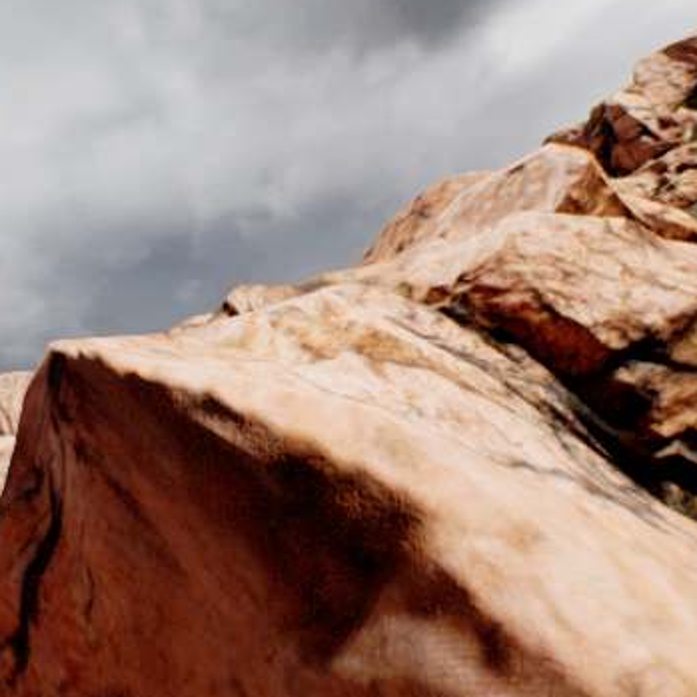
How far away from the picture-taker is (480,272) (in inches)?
668

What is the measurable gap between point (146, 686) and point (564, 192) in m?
19.2

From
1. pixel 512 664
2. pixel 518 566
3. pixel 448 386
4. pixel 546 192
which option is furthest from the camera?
pixel 546 192

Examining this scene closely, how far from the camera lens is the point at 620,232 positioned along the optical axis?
58.2 feet

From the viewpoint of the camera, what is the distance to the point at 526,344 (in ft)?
53.3

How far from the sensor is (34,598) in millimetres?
5838

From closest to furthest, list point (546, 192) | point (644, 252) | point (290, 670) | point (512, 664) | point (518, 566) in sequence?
1. point (512, 664)
2. point (518, 566)
3. point (290, 670)
4. point (644, 252)
5. point (546, 192)

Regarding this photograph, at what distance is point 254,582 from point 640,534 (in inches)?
97.3

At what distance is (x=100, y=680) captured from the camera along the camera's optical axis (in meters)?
5.15

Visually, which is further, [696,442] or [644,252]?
[644,252]

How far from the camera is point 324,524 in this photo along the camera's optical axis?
3.66 m

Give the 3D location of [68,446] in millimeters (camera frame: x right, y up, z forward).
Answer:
(-2517, -884, 5431)

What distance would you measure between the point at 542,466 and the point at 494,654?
7892 millimetres

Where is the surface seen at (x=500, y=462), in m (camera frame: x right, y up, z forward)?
(2.18, -1.71, 9.81)

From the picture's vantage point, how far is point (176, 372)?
434cm

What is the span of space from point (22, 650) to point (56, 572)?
1.22 meters

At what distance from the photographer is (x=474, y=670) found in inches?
125

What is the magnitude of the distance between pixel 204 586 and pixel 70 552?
212 centimetres

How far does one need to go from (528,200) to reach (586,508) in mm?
18309

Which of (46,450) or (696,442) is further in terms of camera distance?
(696,442)

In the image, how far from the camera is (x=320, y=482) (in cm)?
367

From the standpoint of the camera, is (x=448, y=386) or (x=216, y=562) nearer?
(x=216, y=562)

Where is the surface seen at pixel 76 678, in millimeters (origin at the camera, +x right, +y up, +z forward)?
(-2437, -2953, 5387)
